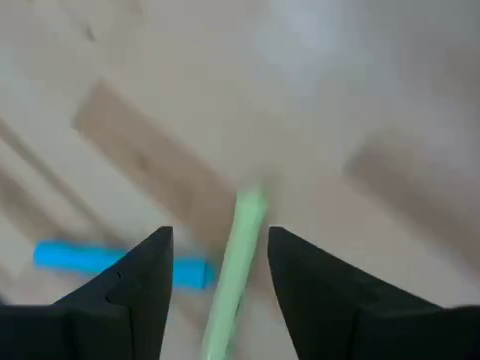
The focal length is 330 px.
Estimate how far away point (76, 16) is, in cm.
22.3
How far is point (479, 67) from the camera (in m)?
0.170
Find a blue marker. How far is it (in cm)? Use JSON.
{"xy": [59, 255], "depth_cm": 22.1}
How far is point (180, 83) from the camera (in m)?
0.209
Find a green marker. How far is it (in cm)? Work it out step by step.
Location: (250, 203)
Edges: (221, 270), (246, 276)
Span in pixels = sqrt((246 - 221)**2 + (276 - 270)**2) = 26 px
True span ~ 1.5 cm
Depth = focal length * true span / span in pixels = 330 * 1.5 / 26 = 19.0 cm
